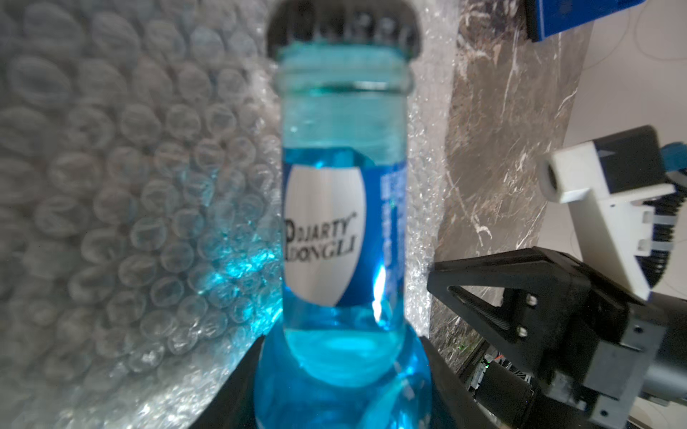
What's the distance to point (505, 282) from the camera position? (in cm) About 15.8 cm.
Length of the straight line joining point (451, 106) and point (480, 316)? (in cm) About 14.0 cm.
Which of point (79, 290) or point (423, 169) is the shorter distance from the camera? Point (79, 290).
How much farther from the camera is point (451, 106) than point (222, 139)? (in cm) About 8.3 cm.
